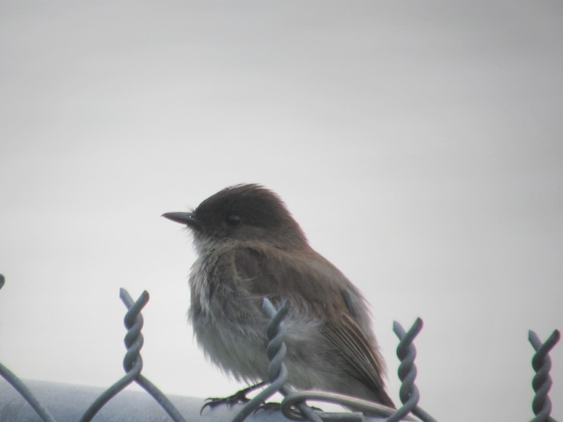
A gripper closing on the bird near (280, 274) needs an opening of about 0.048 m.
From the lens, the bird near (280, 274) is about 0.391 m away.
